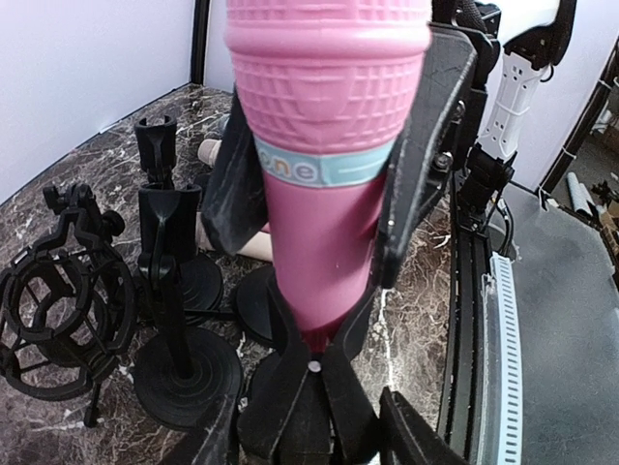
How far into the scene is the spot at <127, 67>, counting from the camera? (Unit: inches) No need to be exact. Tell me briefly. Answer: That's 24 inches.
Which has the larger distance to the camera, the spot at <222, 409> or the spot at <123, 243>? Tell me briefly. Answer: The spot at <123, 243> is deeper.
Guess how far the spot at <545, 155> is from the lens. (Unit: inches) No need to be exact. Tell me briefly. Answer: The depth is 27 inches.
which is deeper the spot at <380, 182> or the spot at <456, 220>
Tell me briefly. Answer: The spot at <456, 220> is further away.
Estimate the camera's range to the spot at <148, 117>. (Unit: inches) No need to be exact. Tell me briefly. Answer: 25 inches from the camera.
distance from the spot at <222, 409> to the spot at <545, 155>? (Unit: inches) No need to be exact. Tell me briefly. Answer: Straight line: 36 inches.
